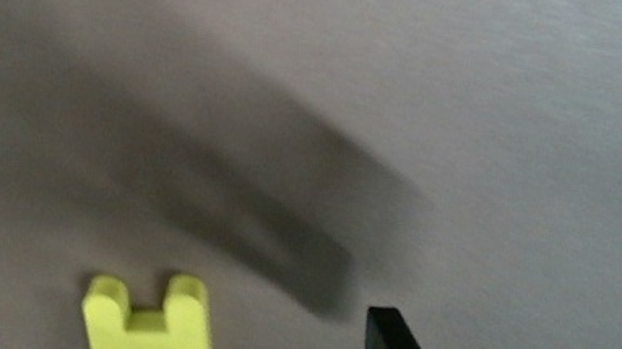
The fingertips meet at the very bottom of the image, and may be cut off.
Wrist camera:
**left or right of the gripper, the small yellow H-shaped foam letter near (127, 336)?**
left

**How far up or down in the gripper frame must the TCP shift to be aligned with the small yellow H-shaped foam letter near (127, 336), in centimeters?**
0.4 up

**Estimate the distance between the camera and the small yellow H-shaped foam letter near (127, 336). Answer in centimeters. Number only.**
15.7

